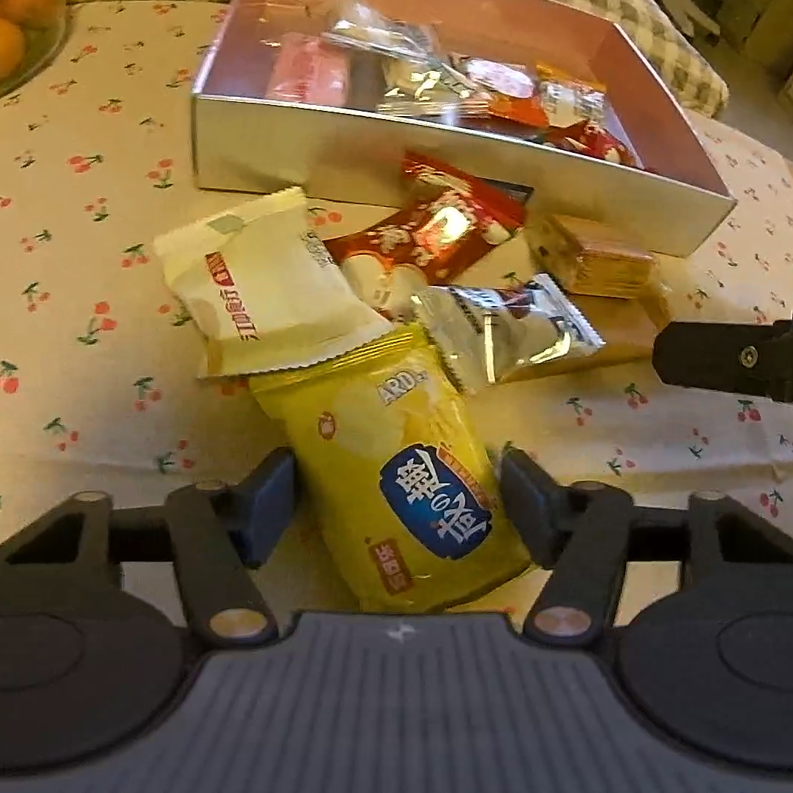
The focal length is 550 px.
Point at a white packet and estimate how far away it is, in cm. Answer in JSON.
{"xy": [264, 284], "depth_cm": 16.6}
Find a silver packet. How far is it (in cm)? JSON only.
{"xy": [508, 324], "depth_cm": 16.8}
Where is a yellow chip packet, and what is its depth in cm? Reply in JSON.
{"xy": [404, 491], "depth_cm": 13.3}
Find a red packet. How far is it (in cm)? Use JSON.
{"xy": [441, 236], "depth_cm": 19.2}
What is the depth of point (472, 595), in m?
0.125
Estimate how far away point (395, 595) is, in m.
0.125
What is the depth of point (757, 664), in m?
0.044
